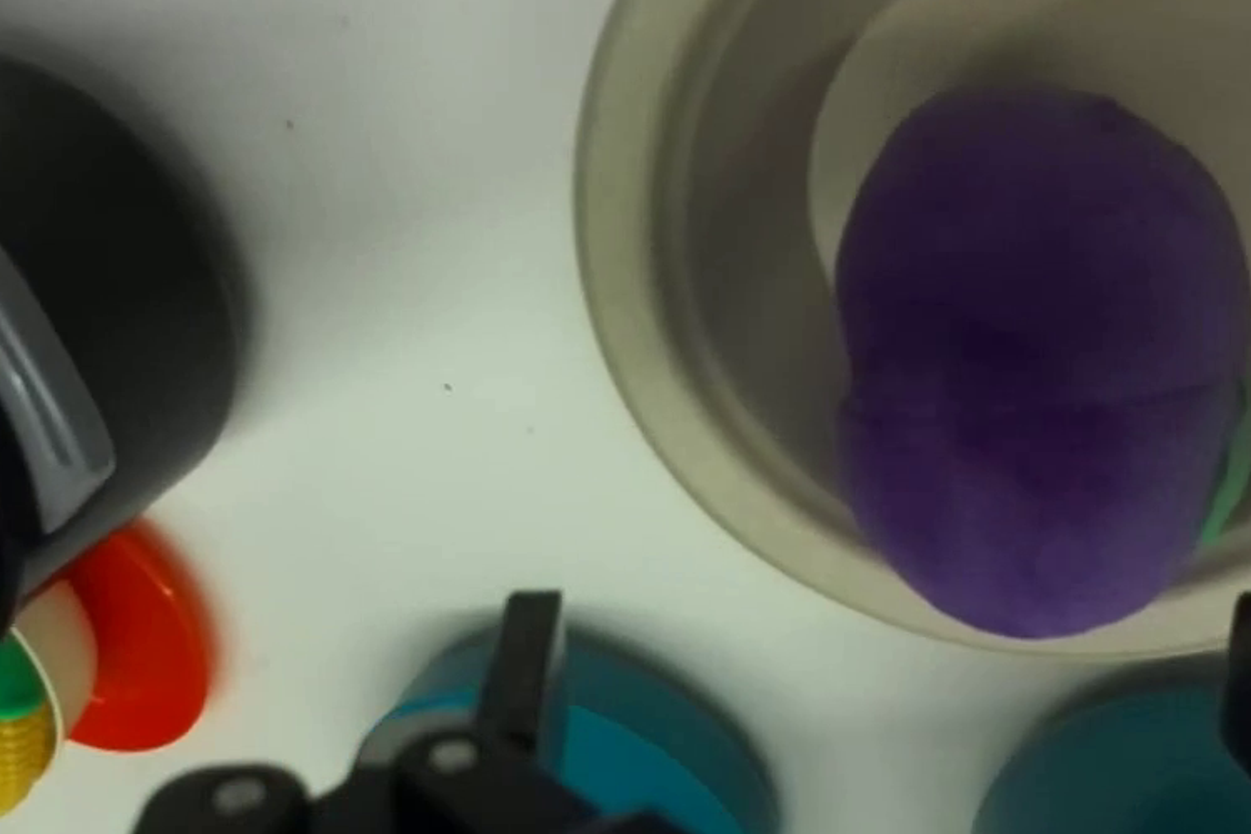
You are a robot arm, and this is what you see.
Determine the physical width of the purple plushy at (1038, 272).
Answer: around 0.05 meters
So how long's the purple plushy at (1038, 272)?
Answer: around 0.08 meters
